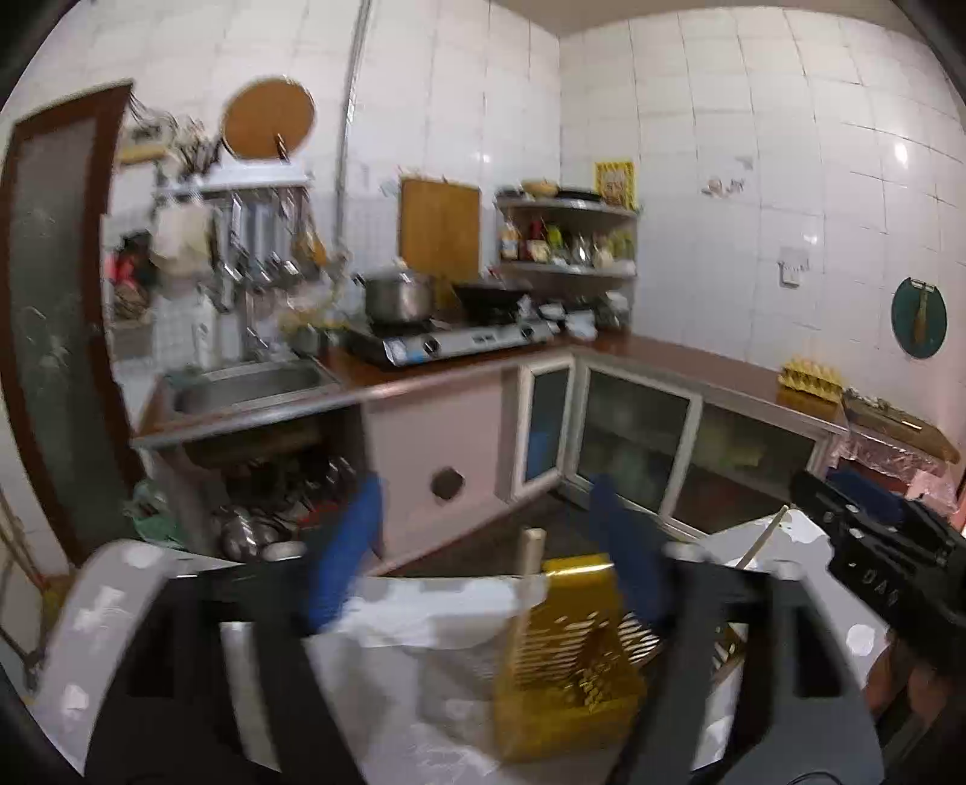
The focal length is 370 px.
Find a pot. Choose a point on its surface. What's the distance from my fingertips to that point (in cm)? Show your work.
Where the fingertips would meet: pixel (482, 483), depth: about 13.1 cm
Pot: pixel (397, 295), depth: about 113.1 cm
Forward = object depth - fingertip depth = 113.1 - 13.1 = 100.0 cm
Right of the fingertips: about -26.7 cm
Down from the fingertips: about -31.7 cm
Total distance = sqrt(forward^2 + right^2 + down^2) = sqrt(100.0^2 + (-26.7)^2 + (-31.7)^2) = 108.2 cm
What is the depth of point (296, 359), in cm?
115.1
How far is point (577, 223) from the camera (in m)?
1.783
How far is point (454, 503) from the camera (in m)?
1.353
